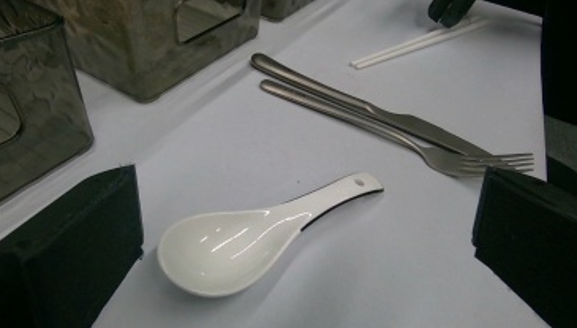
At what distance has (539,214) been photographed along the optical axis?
0.225ft

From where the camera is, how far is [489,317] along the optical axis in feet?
0.561

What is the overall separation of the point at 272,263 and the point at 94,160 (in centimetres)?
12.3

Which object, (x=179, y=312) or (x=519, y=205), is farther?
(x=179, y=312)

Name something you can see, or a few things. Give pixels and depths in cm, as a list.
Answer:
- white ceramic spoon (258, 235): 17.7 cm

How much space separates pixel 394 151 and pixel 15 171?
0.744ft

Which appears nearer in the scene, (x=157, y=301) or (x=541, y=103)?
(x=157, y=301)

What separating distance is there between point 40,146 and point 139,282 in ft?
0.298

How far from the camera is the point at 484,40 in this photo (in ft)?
1.318

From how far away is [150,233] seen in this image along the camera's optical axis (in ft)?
0.565

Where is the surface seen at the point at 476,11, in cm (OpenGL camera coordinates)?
(25.3, 20.4, -46.2)

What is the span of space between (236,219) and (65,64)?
0.379 feet

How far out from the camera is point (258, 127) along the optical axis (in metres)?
0.240

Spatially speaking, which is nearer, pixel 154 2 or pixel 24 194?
pixel 24 194

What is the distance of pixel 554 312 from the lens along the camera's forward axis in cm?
6.9

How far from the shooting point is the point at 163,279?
6.22 inches

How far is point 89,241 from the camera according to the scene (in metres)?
0.063

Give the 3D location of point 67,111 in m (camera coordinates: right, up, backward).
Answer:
(-0.119, 0.028, -0.179)
